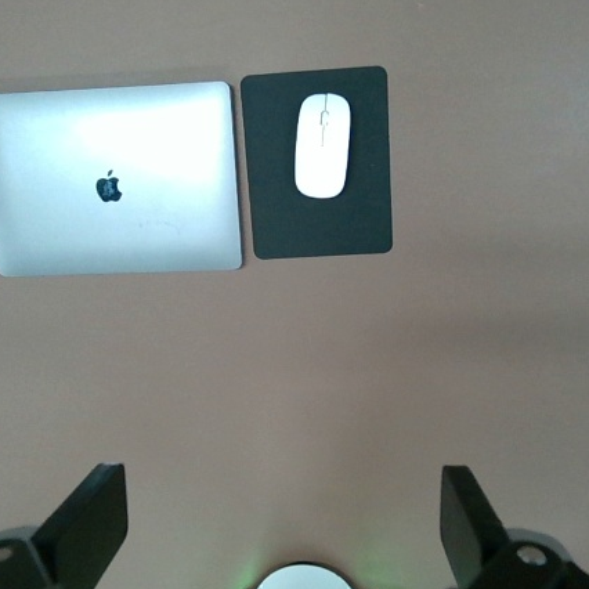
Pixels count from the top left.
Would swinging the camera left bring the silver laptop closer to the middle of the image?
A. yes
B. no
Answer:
A
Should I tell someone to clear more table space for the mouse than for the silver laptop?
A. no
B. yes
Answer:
A
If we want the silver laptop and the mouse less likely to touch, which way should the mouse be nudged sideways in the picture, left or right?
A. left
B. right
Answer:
B
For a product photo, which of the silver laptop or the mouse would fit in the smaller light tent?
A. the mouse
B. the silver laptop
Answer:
A
